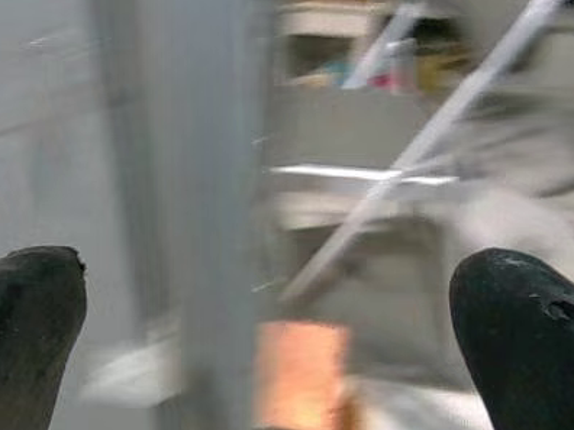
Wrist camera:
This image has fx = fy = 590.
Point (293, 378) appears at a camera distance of 82.8 cm.
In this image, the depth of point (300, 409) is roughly 79.3 cm.
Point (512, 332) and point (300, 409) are 74.9 cm apart.
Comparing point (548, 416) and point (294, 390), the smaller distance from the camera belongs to point (548, 416).
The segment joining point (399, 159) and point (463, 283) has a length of 80.3 cm.
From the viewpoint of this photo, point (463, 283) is 10.5 cm away.
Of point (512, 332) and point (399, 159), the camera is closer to point (512, 332).
